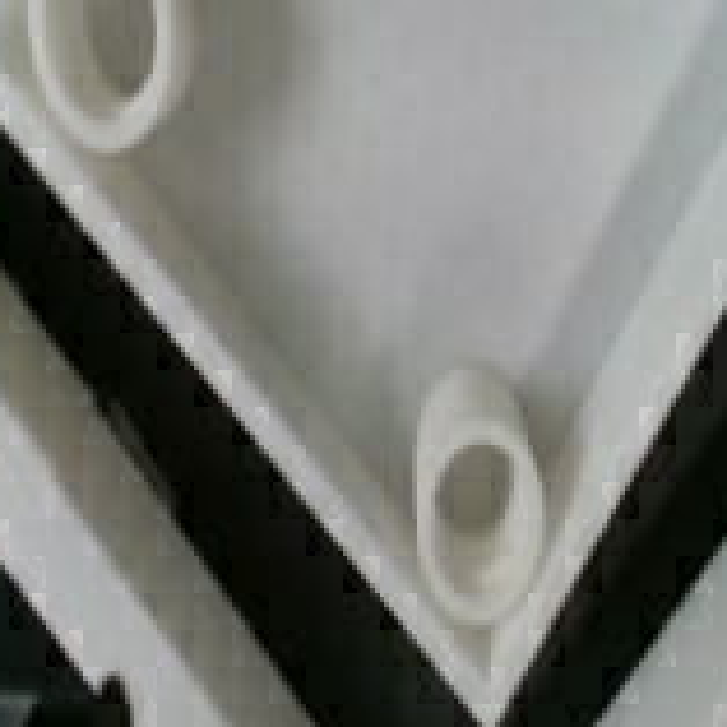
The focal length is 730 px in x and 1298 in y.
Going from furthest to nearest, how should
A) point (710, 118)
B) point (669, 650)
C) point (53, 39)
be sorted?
point (669, 650) > point (710, 118) > point (53, 39)

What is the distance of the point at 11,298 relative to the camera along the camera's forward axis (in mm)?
205

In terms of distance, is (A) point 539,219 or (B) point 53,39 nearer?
(B) point 53,39

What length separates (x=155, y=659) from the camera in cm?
19.6

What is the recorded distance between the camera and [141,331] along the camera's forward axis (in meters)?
0.209

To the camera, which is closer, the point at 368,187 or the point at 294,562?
the point at 368,187

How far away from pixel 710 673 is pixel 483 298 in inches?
3.31

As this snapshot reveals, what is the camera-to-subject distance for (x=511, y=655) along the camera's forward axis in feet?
0.640

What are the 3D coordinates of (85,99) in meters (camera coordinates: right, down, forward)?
(-0.066, -0.035, 0.177)

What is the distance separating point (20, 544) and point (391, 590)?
0.315 ft

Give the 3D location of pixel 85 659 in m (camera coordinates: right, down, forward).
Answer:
(-0.074, 0.044, 0.197)

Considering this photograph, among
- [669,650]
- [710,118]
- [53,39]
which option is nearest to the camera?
[53,39]

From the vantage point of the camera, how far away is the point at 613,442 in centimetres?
18.6

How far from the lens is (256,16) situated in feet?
0.627

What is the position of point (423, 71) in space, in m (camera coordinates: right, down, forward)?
(0.016, -0.043, 0.193)

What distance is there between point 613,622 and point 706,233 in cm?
7.4

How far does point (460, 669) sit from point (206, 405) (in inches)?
3.27

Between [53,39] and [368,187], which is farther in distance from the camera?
[368,187]

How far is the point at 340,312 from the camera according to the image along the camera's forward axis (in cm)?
20.5

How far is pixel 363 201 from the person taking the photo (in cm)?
19.9

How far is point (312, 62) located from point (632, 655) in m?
0.138

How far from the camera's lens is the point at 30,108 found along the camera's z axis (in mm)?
173
